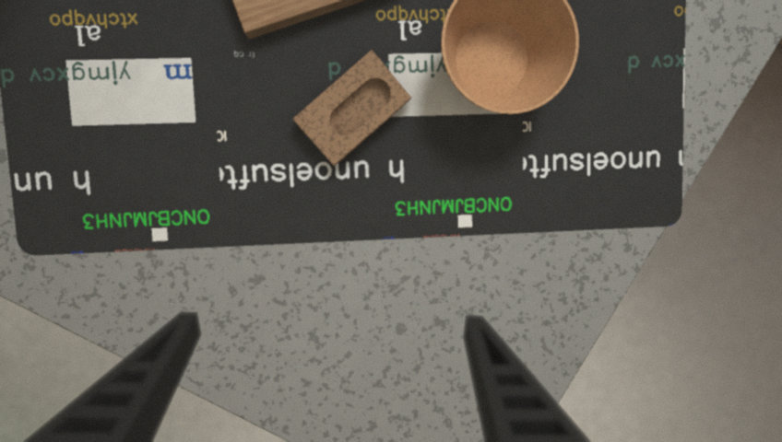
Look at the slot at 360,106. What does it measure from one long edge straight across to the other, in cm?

About 2.0 centimeters.

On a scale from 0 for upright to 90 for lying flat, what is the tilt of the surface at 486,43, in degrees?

About 90°.

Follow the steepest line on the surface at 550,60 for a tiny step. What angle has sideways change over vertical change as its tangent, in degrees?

About 22°.

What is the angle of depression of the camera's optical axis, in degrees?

About 83°.

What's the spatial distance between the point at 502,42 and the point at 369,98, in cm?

About 9.7 centimeters.

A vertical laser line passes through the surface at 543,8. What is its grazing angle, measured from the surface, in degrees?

About 19°.

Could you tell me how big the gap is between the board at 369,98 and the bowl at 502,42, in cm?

About 2.8 centimeters.

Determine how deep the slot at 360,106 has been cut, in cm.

About 0.8 centimeters.

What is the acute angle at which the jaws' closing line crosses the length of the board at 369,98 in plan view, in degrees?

About 42°.

